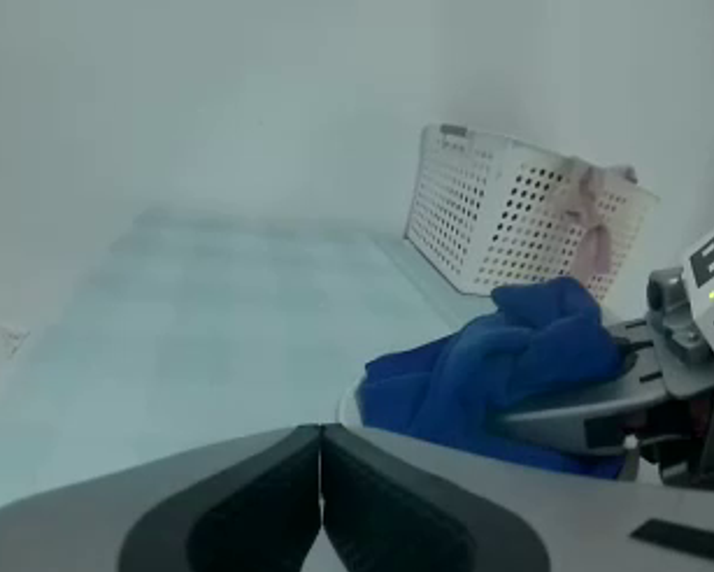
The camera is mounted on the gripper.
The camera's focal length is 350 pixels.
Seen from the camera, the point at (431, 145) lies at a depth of 0.557 m.
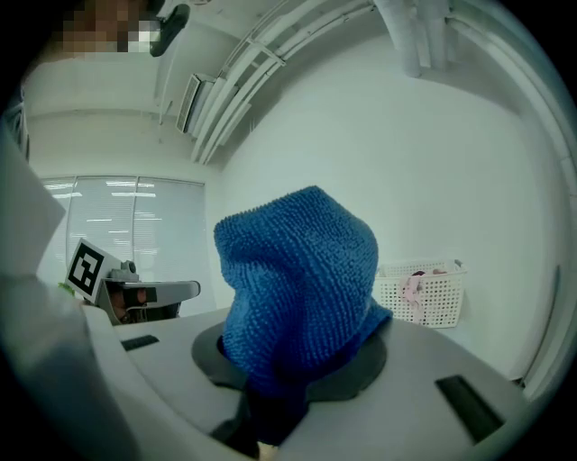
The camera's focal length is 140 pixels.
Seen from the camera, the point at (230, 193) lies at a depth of 1.857 m.
